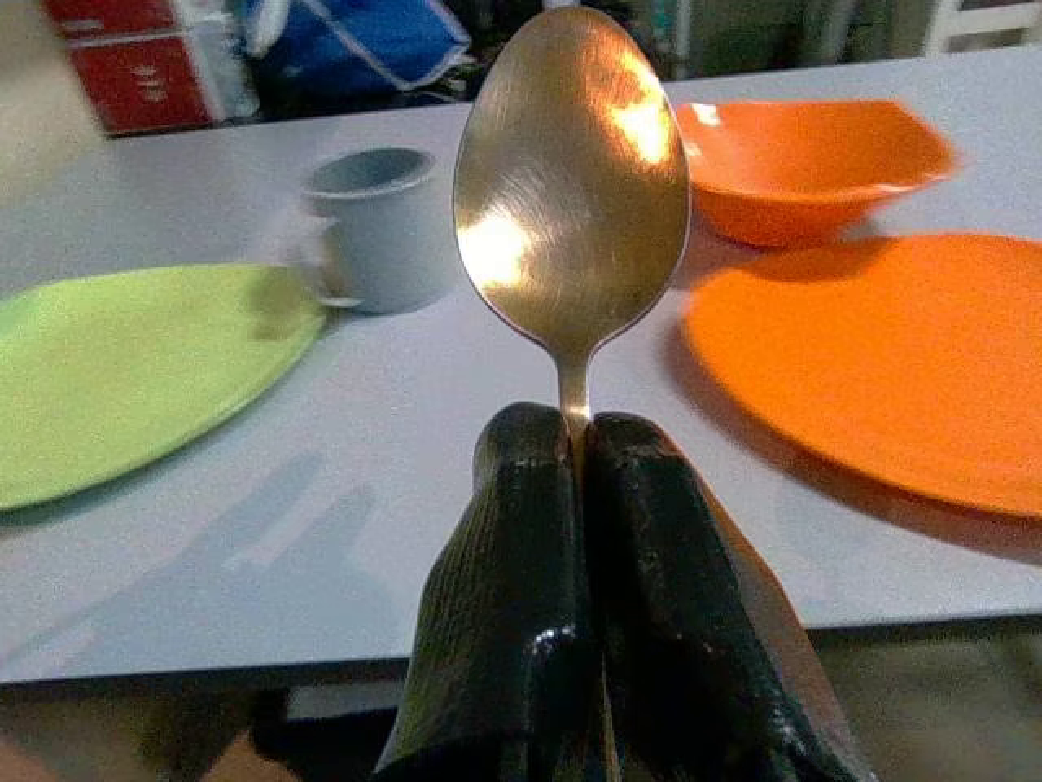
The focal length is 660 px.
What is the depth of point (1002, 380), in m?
0.30
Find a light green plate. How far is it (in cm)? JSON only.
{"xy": [121, 365], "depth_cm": 37.4}
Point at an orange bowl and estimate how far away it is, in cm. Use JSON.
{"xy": [783, 171], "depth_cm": 46.6}
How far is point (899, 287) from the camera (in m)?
0.36
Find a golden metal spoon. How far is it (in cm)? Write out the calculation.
Location: (570, 191)
Endpoints: (454, 177), (668, 278)
Size in the image = √((668 − 454)² + (278 − 177)²) = 237 px
Physical size ≈ 4.1 cm
Depth = focal length × physical size ÷ size in the image = 660 × 4.1 ÷ 237 = 11.4 cm
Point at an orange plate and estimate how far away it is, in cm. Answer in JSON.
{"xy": [884, 351], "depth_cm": 32.3}
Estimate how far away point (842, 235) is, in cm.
41.2
